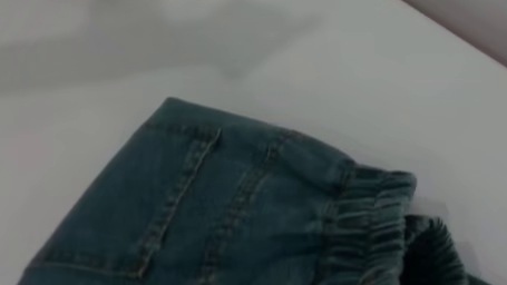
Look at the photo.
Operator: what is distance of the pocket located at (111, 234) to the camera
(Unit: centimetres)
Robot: 39.1 centimetres
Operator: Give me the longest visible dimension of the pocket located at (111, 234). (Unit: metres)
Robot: 0.104 metres
